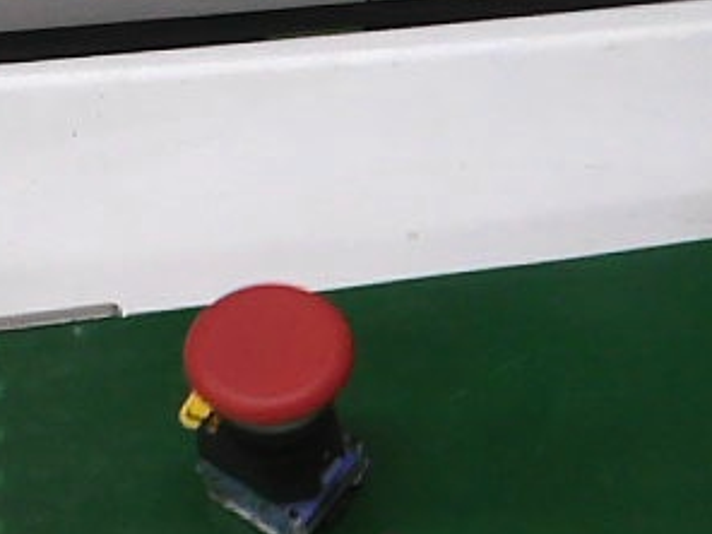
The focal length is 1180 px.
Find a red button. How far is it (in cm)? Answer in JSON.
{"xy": [268, 352], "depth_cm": 27.0}
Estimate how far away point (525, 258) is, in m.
0.46
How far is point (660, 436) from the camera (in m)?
0.34
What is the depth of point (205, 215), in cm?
46.9
